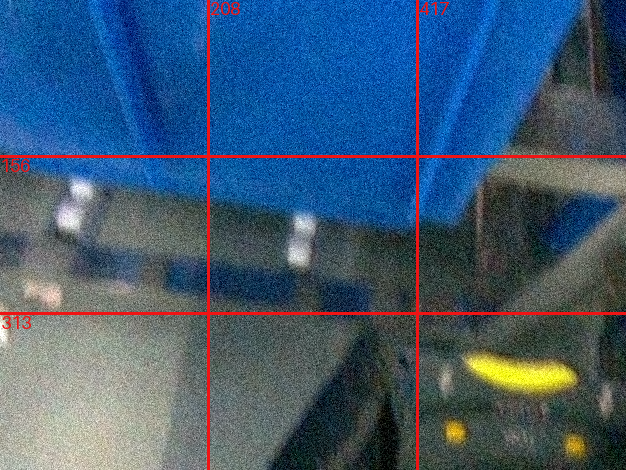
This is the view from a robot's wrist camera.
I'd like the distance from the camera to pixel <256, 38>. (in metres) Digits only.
0.198
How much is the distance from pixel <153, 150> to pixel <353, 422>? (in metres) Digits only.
0.196
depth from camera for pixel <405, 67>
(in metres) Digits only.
0.201
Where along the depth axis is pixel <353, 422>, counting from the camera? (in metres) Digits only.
0.076
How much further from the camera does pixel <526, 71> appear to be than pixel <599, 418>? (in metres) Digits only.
0.115
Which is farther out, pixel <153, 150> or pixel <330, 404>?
pixel <153, 150>
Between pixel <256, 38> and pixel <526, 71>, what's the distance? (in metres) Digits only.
0.076
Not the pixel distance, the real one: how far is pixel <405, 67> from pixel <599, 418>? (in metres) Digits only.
0.139
